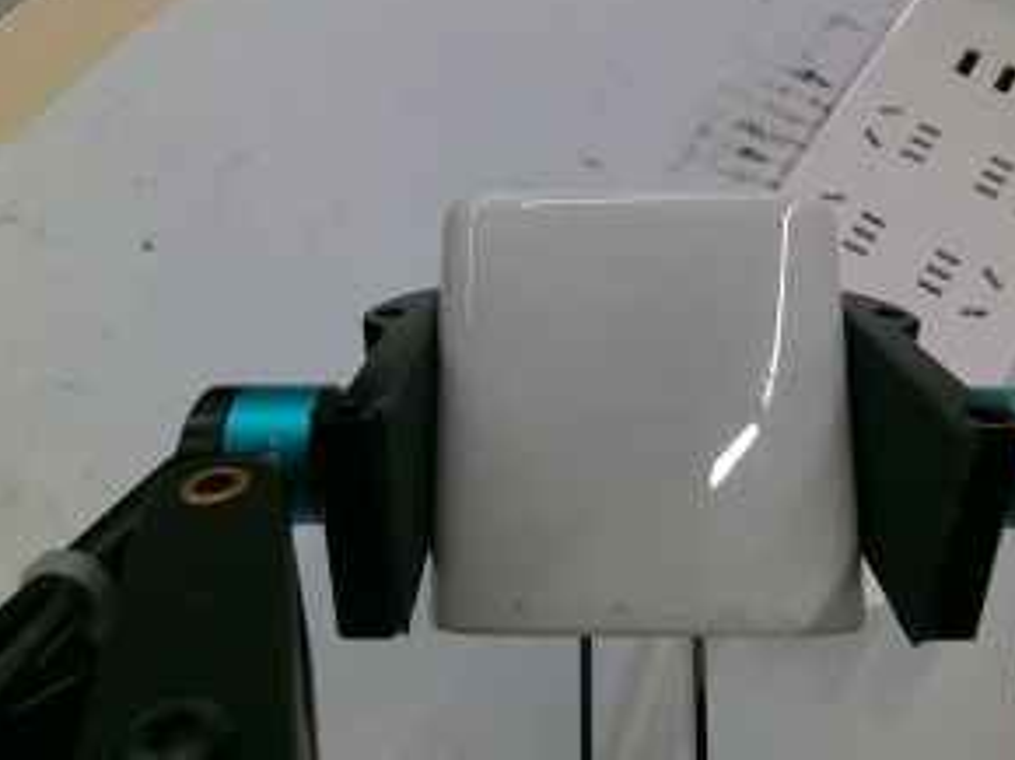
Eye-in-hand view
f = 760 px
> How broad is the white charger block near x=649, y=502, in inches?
1.9 in
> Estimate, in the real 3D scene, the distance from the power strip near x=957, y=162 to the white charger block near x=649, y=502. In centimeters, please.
21.4 cm
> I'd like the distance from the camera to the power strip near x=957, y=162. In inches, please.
9.8 in
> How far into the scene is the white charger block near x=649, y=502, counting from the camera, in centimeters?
8.9 cm
